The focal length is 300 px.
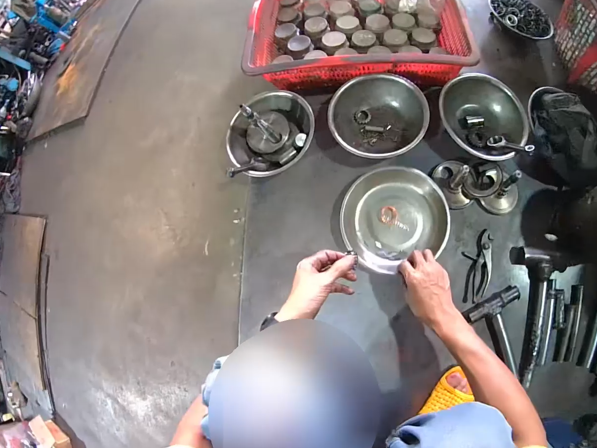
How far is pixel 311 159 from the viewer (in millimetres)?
633

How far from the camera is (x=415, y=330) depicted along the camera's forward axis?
52.4 centimetres

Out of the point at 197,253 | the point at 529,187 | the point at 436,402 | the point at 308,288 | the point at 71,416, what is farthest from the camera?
the point at 71,416

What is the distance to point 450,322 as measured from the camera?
40.1 centimetres

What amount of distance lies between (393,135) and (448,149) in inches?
5.05

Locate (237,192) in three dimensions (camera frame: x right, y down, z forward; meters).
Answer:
(-0.140, -0.074, 0.685)

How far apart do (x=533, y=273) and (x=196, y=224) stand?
2.493 ft

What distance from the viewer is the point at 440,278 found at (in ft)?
1.447

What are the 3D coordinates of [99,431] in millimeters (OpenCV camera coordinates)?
(-734, 728, 723)

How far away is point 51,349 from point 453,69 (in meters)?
1.553

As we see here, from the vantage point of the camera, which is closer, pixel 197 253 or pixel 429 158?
pixel 429 158

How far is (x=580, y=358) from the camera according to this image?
39.9 centimetres

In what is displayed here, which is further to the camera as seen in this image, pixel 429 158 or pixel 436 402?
pixel 429 158

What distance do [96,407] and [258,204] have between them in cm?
90.6

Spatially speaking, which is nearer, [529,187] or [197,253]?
[529,187]

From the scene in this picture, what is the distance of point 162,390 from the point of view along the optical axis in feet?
2.209

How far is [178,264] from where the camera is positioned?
702 millimetres

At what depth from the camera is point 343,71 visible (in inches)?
22.11

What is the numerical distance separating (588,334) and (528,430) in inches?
15.84

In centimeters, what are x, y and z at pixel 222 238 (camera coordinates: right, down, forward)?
(-17.5, 3.2, 68.3)

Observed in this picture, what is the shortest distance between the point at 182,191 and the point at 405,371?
0.664 meters

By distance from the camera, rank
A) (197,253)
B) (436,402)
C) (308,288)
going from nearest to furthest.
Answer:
1. (308,288)
2. (436,402)
3. (197,253)

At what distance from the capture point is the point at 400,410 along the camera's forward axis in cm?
50.7
